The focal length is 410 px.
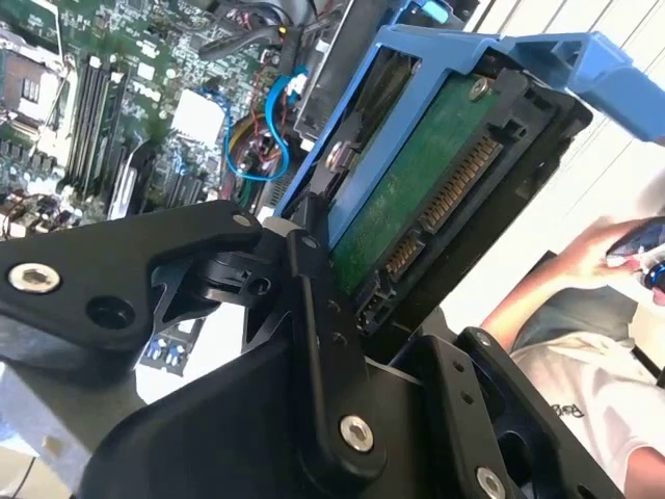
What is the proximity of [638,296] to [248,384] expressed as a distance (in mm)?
838

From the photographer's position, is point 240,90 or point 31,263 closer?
point 31,263

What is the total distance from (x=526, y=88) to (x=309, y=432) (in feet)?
0.25

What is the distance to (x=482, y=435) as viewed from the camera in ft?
0.26

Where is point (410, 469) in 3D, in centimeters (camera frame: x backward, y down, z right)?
(-7.3, 4.0, 1.4)

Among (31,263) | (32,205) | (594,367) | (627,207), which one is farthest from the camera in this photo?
(594,367)

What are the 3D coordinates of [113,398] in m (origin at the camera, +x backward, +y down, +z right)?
(-0.064, 0.024, -0.034)

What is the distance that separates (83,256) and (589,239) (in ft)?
1.91

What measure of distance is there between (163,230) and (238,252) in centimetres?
1.9

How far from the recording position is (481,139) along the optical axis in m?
0.09

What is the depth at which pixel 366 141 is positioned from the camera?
150 mm

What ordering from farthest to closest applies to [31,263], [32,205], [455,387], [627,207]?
[627,207] → [32,205] → [455,387] → [31,263]

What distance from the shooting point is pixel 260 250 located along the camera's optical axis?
10.8 centimetres

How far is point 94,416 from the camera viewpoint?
0.06 metres

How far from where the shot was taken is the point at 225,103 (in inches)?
16.05

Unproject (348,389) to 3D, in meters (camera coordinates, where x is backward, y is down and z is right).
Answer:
(-0.072, 0.025, 0.003)

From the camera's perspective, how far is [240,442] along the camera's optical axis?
62 mm

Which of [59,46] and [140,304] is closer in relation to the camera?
[140,304]

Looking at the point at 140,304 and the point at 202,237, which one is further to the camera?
the point at 202,237

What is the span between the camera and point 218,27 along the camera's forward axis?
1.223 ft

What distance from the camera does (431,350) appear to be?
0.10 m

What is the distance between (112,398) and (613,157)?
0.54 meters

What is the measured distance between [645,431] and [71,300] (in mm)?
967
